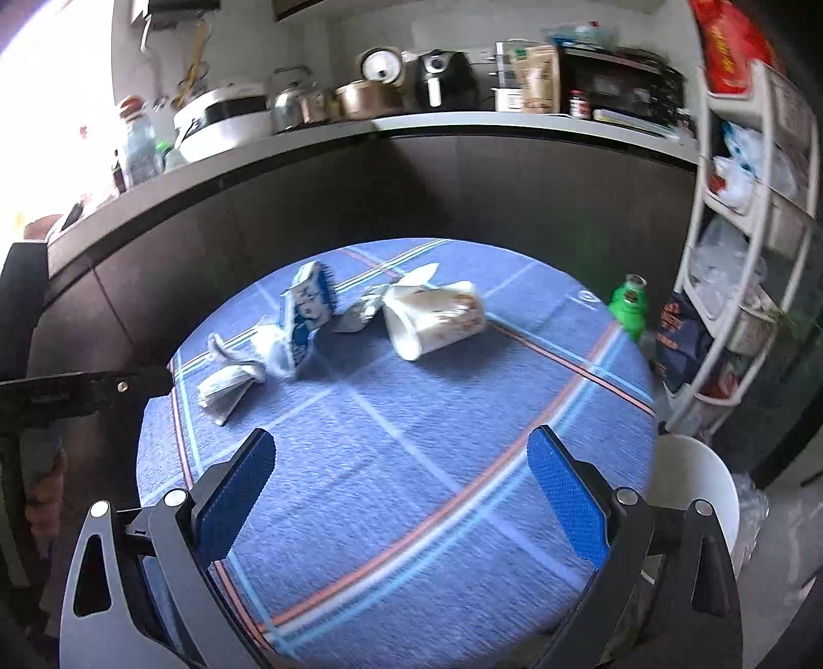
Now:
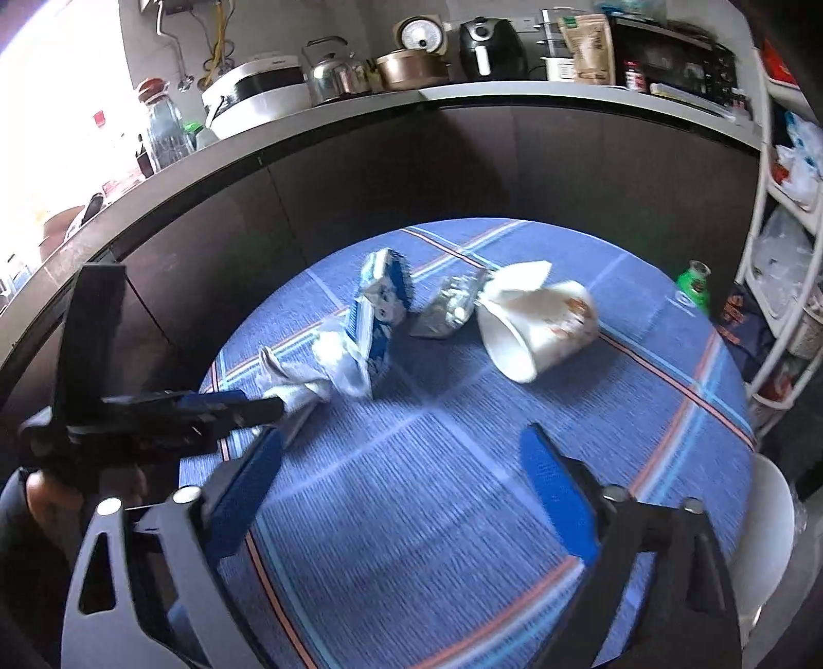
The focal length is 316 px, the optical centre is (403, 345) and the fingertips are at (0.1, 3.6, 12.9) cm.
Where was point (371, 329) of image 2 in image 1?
[293, 318]
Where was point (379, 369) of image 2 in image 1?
[303, 355]
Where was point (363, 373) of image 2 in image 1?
[288, 356]
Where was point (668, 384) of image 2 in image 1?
[559, 363]
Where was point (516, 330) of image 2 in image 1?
[407, 318]
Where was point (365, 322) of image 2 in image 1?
[287, 311]
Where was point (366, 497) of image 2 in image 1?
[286, 451]
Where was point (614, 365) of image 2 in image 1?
[506, 349]
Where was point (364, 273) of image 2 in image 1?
[295, 279]
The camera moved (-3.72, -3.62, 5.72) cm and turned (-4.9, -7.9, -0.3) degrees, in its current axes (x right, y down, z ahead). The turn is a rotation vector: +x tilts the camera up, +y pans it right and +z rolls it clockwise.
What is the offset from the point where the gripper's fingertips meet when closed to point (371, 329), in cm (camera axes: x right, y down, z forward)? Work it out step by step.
Match in image 1: (293, 318)
Lens distortion: small
Without the rotation = (293, 318) rotated by (4.9, 7.9, 0.3) degrees = (339, 292)
Disparity in y = 292 - 329 = -37 px
Pixels from centre = 292 - 345 = -53 px
Depth = (focal length * move down - pixels from centre * move ahead) / disparity = (316 * (-3.62) - (-53) * 5.72) / (-37) = (-1143.92 - (-303.16)) / (-37) = -840.76 / (-37) = 22.7 cm
Right of the camera = (x - centre x) * depth / focal length = (371 - 403) * 22.7 / 316 = -2.3 cm
Down from the camera = (y - centre y) * depth / focal length = (329 - 345) * 22.7 / 316 = -1.1 cm
From the fingertips = (right, down, depth) - fingertips = (-2.3, -1.1, 22.7) - (0.1, 3.6, 12.9) = (-2.4, -4.7, 9.8) cm
If I closed now, would that point be between the fingertips? no
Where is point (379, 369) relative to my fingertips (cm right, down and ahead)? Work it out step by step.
Match in image 1: (303, 355)
Lens distortion: small
Without the rotation = (303, 355) rotated by (4.9, 7.9, 0.3) degrees = (349, 328)
Disparity in y = 328 - 369 = -41 px
Pixels from centre = 328 - 345 = -17 px
Depth = (focal length * move down - pixels from centre * move ahead) / disparity = (316 * (-3.62) - (-17) * 5.72) / (-41) = (-1143.92 - (-97.24)) / (-41) = -1046.68 / (-41) = 25.5 cm
Right of the camera = (x - centre x) * depth / focal length = (379 - 403) * 25.5 / 316 = -1.9 cm
Down from the camera = (y - centre y) * depth / focal length = (369 - 345) * 25.5 / 316 = 1.9 cm
From the fingertips = (right, down, depth) - fingertips = (-1.9, 1.9, 25.5) - (0.1, 3.6, 12.9) = (-2.0, -1.7, 12.6) cm
If I closed now, would that point be between the fingertips? no
